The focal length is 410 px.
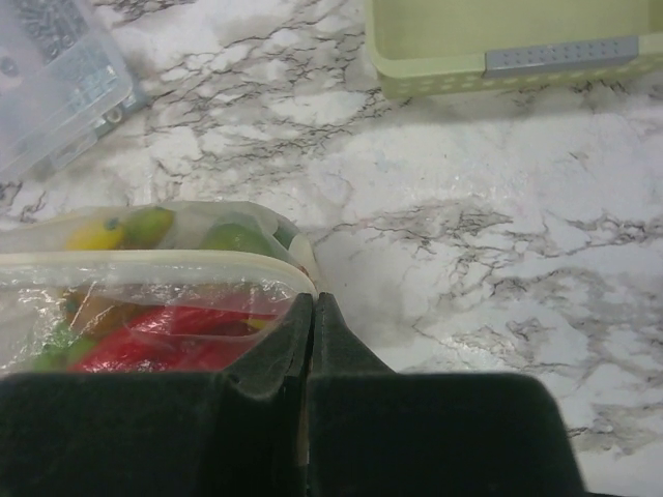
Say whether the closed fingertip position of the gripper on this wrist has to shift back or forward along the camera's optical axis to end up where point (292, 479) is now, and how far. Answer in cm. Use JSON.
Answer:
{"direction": "back", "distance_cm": 7.9}

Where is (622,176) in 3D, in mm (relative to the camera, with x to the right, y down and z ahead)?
(212, -55, 296)

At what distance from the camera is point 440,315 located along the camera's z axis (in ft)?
1.04

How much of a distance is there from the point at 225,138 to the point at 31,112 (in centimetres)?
16.4

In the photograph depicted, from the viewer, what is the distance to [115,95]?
12.07 inches

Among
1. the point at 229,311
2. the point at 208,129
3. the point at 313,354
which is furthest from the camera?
the point at 208,129

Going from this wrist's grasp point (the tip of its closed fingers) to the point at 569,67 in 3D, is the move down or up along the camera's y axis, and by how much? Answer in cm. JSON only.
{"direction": "up", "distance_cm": 12.2}

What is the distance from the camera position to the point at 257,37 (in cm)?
32.2

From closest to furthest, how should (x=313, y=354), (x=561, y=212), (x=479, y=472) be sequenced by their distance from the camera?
1. (x=479, y=472)
2. (x=313, y=354)
3. (x=561, y=212)

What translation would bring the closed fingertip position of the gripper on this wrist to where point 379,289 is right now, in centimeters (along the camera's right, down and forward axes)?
(4.2, 1.1, 17.1)

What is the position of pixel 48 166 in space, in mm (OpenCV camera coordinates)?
(-221, -65, 311)

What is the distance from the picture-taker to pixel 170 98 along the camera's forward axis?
1.089 feet

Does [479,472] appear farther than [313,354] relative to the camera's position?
No

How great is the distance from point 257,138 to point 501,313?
0.23 metres

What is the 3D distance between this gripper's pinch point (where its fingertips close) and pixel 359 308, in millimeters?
177

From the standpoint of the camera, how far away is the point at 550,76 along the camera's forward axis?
0.898ft

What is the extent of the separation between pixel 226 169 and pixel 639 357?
1.146 ft

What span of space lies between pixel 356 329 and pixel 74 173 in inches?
10.78

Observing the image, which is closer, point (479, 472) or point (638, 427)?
point (479, 472)

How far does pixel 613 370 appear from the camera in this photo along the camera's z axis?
11.94 inches

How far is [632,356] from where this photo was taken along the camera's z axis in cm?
30.1

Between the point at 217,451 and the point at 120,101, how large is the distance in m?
0.36

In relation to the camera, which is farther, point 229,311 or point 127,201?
point 127,201

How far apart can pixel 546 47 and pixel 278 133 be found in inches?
7.56

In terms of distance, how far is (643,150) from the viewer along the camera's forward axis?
29.4cm

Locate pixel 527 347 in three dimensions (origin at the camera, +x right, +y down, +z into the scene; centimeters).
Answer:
(14.8, 7.4, 31.0)

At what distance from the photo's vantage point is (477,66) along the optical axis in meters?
0.22
